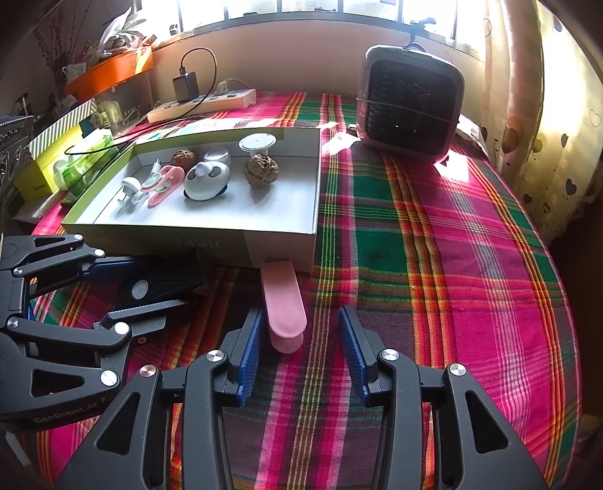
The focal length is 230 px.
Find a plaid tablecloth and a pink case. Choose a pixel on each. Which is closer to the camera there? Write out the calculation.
Plaid tablecloth: pixel (433, 264), depth ≈ 14.8 cm
Pink case: pixel (283, 305), depth ≈ 11.0 cm
Compare the depths: 11.0 < 14.8
Closer: pink case
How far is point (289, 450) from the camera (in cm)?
8.2
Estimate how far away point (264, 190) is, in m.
0.195
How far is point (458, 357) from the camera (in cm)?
10.5
